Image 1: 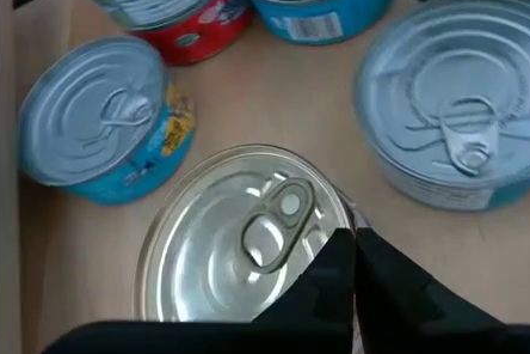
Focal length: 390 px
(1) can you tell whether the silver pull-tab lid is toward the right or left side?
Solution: right
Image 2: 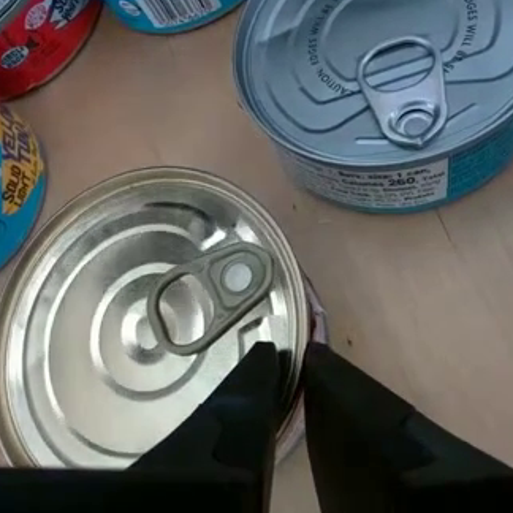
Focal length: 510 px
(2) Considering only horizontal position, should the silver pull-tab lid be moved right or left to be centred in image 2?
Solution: left
